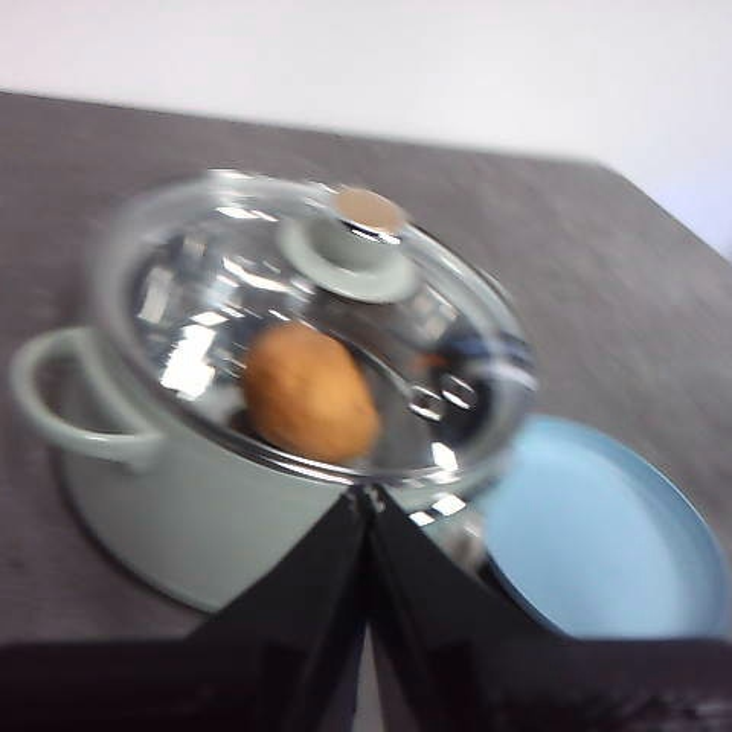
Getting the plate seen at x=595, y=542 to the lid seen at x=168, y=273 means moving it which way on screen, right or left?
left
In the photo, does the plate seen at x=595, y=542 lie right or left of the potato?
right
The lid doesn't move. Which direction in the frame, up or down, does the potato have to travel to reach it?
up
